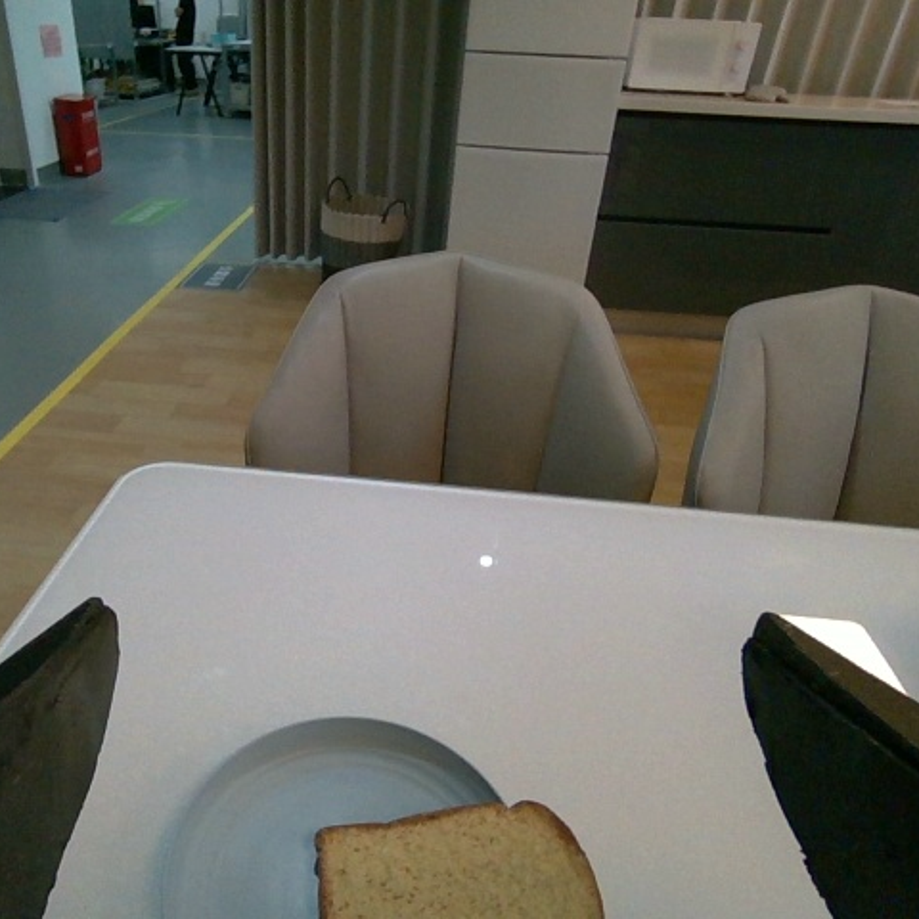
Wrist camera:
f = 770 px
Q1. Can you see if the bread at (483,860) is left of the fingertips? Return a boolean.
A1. false

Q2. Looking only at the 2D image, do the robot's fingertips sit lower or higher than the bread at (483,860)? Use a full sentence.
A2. In the 2D image, the robot's fingertips appear higher than the bread at (483,860).

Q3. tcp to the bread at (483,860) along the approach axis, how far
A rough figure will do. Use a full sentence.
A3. Moving straight along its axis, the tool tip reaches the level of the bread at (483,860) after 7 in.

